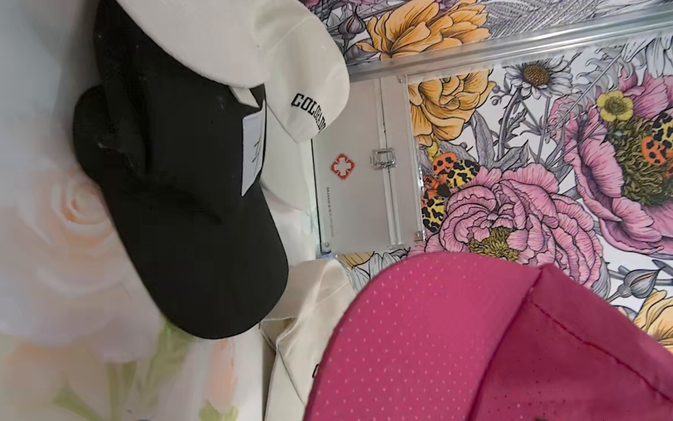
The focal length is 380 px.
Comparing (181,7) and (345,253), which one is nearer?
(181,7)

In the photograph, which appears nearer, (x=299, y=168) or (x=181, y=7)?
(x=181, y=7)

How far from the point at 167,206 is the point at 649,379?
0.23 metres

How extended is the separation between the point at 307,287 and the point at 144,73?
229 mm

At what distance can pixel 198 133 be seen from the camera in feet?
0.65

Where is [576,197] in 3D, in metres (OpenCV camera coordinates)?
(0.461, -0.023, 0.719)

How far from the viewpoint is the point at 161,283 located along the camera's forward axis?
21.4 cm

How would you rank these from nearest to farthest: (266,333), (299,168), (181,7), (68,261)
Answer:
1. (68,261)
2. (181,7)
3. (266,333)
4. (299,168)

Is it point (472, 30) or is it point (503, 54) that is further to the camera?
point (503, 54)

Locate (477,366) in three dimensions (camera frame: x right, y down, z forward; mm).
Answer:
(62, 64, 163)

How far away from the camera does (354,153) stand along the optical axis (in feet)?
1.99

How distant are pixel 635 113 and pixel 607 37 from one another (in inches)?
5.77

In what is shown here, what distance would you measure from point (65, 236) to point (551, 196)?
776 millimetres

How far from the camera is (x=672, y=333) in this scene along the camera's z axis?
66.0cm

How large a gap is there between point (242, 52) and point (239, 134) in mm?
47

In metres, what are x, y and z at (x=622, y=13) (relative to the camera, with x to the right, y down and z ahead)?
(0.532, -0.340, 0.707)

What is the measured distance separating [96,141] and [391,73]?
27.76 inches

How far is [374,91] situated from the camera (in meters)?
0.61

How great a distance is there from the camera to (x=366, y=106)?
611 millimetres

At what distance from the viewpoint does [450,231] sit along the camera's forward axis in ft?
2.49

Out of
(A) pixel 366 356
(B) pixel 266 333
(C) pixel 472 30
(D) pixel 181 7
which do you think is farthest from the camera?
(C) pixel 472 30

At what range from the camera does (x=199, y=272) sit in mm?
236

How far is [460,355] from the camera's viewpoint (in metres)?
0.16
